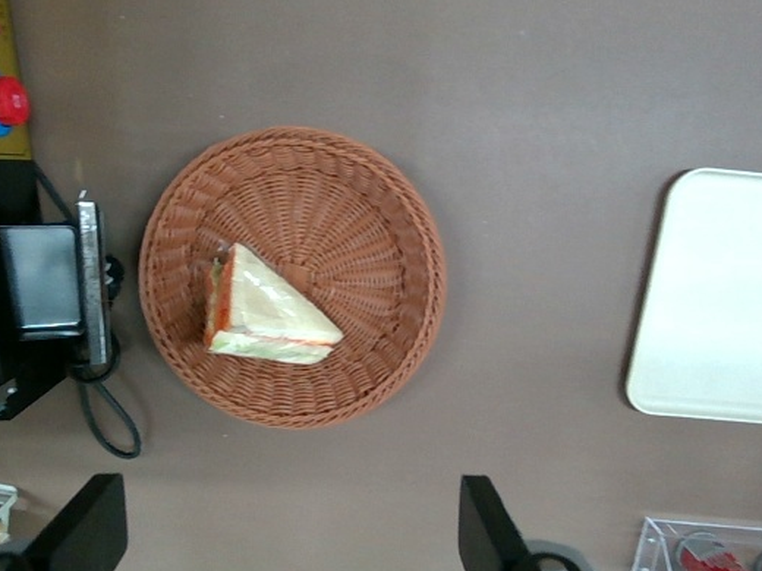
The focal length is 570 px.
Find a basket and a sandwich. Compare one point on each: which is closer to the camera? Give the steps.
Basket: pixel (324, 208), depth: about 56.2 cm
Sandwich: pixel (263, 318), depth: about 50.0 cm
Compare the depths: 50.0 < 56.2
Closer to the camera: sandwich
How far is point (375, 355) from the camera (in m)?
0.59
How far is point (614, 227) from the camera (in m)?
0.58
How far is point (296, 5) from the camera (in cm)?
53.7
